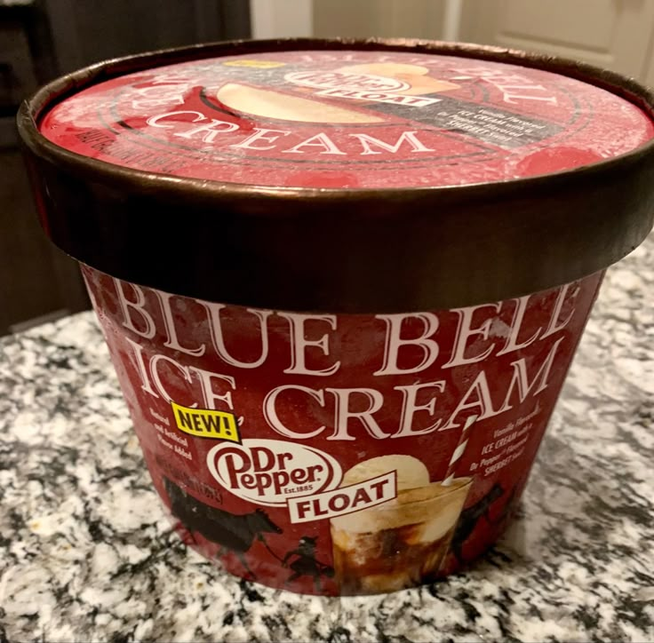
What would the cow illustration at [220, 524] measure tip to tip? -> 49 mm.
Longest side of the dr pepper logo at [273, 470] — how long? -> 46 mm.
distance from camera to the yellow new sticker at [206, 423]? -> 342 mm.
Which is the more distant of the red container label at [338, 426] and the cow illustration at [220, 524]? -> The cow illustration.
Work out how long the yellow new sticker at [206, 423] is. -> 23 mm.
